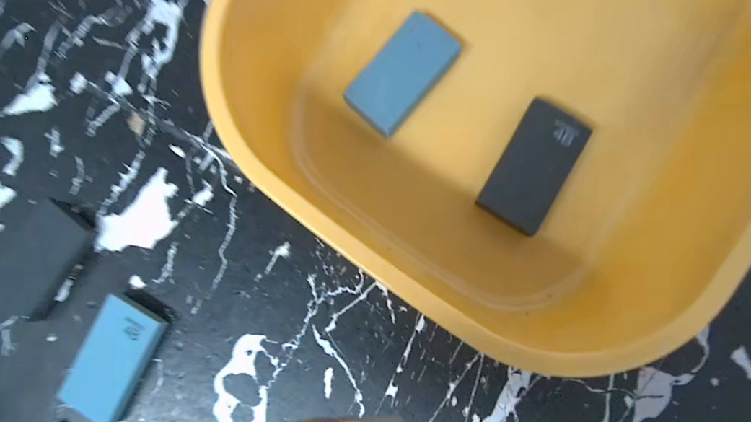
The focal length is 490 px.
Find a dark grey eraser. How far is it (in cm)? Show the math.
Position in the image: (536, 162)
Opposite edges: (504, 220), (565, 111)
Size in pixels = sqrt((565 - 504)^2 + (220 - 111)^2) = 125 px
True size ≈ 4.5 cm
Distance from the camera = focal length * true size / size in pixels = 490 * 4.5 / 125 = 17.6 cm
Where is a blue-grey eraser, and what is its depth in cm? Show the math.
Position in the image: (392, 84)
Opposite edges: (364, 117), (441, 27)
Size in pixels = sqrt((441 - 364)^2 + (117 - 27)^2) = 118 px
True size ≈ 4.6 cm
Distance from the camera = focal length * true size / size in pixels = 490 * 4.6 / 118 = 19.1 cm
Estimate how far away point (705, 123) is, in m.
0.177
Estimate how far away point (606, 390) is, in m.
0.185
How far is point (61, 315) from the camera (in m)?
0.210
